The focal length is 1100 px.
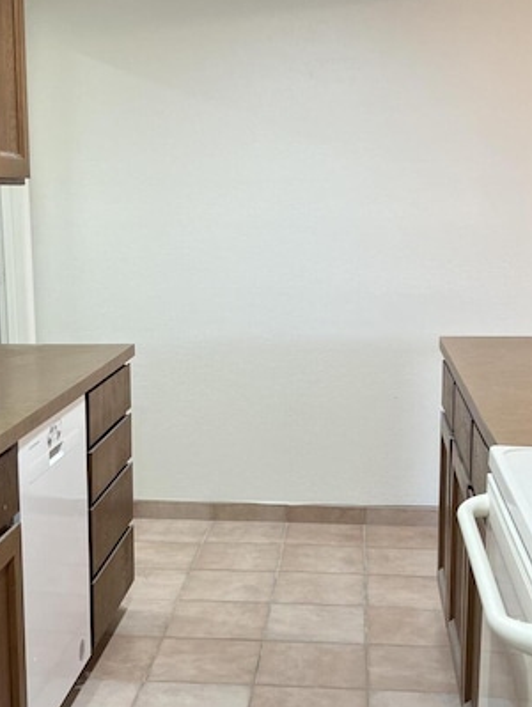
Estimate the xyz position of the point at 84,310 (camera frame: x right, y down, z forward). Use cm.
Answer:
(-77, -18, 465)

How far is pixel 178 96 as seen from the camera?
4510mm

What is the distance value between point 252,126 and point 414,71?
26.1 inches

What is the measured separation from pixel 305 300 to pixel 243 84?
90 cm

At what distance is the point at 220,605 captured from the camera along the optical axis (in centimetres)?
379

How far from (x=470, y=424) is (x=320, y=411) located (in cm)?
189

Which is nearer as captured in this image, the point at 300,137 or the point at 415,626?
the point at 415,626

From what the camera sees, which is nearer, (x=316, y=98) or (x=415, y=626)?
(x=415, y=626)

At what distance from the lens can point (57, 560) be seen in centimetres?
274

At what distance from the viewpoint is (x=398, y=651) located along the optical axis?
343 centimetres

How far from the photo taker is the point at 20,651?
2.42 m

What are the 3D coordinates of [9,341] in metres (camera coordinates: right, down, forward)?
(-1.09, -0.05, 4.63)

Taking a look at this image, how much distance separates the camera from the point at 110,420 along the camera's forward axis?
3279mm

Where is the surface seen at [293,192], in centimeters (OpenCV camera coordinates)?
(11, -65, 453)

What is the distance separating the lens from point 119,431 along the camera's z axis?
3395mm

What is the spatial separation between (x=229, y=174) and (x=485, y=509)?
277 cm

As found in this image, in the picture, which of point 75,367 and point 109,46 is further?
point 109,46

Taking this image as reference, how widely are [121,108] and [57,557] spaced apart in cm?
234

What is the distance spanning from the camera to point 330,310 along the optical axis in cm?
459

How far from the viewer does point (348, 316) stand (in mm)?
4587

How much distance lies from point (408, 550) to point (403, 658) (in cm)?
104
